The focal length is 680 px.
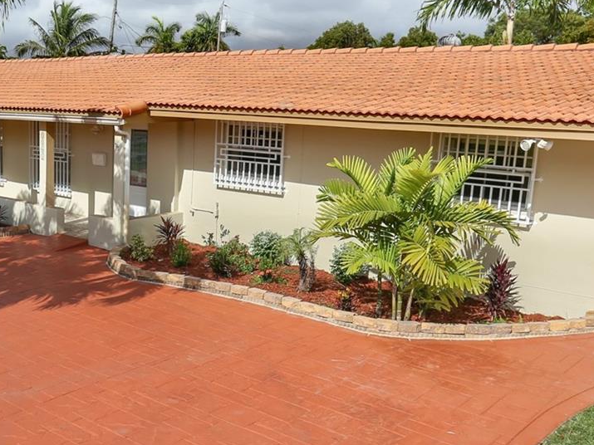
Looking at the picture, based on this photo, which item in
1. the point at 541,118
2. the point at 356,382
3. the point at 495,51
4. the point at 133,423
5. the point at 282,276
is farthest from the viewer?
the point at 495,51

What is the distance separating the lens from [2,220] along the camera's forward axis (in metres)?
15.2

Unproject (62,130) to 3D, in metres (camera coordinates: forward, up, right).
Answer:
(15.74, 2.18, -5.58)

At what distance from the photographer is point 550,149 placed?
10.1 meters

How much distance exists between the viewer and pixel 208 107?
1235cm

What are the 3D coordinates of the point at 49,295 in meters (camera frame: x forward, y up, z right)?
(10.57, -1.17, -4.01)

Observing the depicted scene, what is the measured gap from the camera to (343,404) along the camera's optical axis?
7.24m

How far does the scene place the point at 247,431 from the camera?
6503mm

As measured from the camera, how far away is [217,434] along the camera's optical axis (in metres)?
6.40

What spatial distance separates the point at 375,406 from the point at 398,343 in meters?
2.06

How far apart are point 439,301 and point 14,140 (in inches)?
473

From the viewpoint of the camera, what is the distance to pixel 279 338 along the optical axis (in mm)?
9168

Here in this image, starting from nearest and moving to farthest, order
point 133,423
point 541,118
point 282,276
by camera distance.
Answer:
point 133,423 < point 541,118 < point 282,276

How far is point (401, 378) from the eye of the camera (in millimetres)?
8006

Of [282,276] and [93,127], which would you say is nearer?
[282,276]

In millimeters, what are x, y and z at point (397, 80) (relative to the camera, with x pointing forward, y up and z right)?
(12530, 2489, 1703)

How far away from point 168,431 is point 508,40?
1760 centimetres

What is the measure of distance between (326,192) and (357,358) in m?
2.49

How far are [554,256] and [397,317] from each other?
8.15ft

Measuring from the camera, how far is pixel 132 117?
12.7 meters

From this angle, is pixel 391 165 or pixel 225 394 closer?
pixel 225 394

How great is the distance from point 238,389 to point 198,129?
24.4ft

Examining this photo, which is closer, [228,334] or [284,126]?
[228,334]
